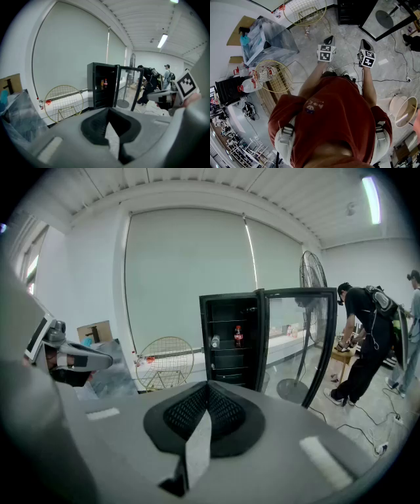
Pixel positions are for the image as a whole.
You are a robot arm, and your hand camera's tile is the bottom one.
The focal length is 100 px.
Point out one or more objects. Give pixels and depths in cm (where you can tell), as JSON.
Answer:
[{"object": "open black glass-door fridge", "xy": [205, 345]}, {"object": "dark red-labelled soda bottle", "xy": [237, 335], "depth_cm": 70.4}]

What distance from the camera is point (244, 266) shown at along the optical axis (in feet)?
3.82

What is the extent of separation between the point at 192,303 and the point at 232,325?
0.57 m

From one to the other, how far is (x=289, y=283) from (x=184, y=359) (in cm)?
217.6

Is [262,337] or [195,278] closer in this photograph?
[262,337]

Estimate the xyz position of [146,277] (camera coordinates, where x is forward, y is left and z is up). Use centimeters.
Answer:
(98.8, 71.8, 65.9)

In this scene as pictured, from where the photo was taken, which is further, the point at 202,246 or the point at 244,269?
the point at 244,269

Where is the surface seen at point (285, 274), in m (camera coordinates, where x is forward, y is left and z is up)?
(1.351, -1.398, 1.047)

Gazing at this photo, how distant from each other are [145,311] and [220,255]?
1152 millimetres

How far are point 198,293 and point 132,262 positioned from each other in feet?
3.05

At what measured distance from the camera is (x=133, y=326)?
1079mm

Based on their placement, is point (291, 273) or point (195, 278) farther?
point (291, 273)

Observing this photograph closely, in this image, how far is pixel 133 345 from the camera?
1114mm

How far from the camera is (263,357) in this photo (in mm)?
575

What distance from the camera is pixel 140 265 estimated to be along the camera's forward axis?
3.075ft

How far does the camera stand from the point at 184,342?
125.0 cm

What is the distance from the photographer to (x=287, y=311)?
0.46 metres

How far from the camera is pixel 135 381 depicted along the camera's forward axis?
0.99 m
